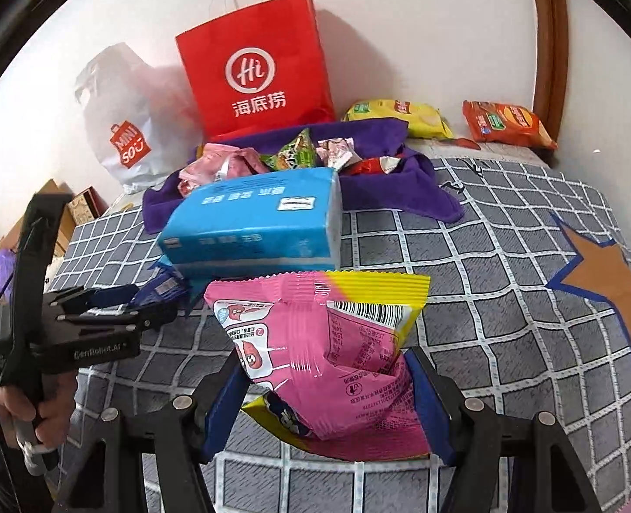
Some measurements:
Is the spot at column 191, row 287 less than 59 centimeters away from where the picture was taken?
Yep

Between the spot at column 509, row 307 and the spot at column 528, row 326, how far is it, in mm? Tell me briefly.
Straight-line distance, the spot at column 528, row 326 to the spot at column 509, row 307: 22 millimeters.

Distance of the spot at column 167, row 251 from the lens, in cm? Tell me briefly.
The z-distance from the camera to the spot at column 167, row 251 is 21.7 centimeters.

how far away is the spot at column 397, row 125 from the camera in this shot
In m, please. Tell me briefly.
Measured from the camera, the spot at column 397, row 125 is 0.350 meters away.

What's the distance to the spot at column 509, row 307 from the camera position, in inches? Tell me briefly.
The estimated depth of the spot at column 509, row 307 from the camera is 6.2 inches.

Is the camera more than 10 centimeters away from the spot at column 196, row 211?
Yep

